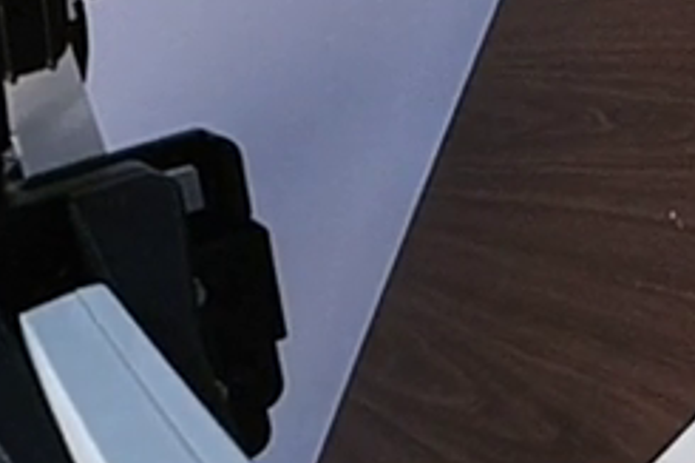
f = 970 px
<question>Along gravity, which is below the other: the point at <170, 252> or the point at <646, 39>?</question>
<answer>the point at <646, 39></answer>
